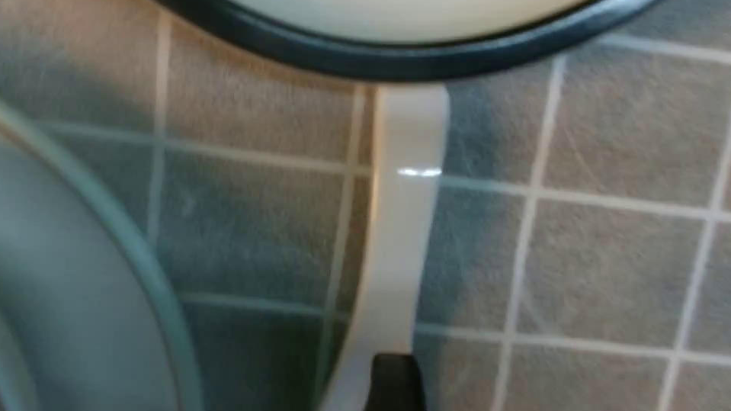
[request] Using depth, how far is the spot at (141, 400) from the spot at (450, 299)? Report lengths in metres.
[reply] ~0.083 m.
[request] Using depth, how far is the spot at (690, 26) from the spot at (309, 370)? Report lengths in metres.
[reply] ~0.131 m.
[request] Using depth, how far is the spot at (141, 139) from the spot at (376, 342)? Report lengths in metres.
[reply] ~0.077 m.
[request] Where along the depth axis is the spot at (141, 400), counting from the camera? Report lengths in metres.
[reply] ~0.167 m.
